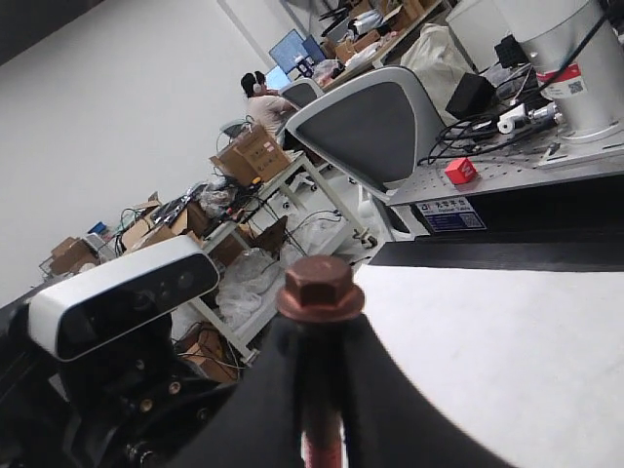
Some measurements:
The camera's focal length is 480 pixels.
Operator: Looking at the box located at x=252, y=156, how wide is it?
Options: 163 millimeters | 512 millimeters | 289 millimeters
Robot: 289 millimeters
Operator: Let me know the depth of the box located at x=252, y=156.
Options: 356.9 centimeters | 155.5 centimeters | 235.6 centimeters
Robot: 235.6 centimeters
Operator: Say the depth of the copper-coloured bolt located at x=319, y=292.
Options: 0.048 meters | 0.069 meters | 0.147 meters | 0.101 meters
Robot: 0.101 meters
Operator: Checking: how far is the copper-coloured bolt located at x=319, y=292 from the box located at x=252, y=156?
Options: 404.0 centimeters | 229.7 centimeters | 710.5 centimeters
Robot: 229.7 centimeters
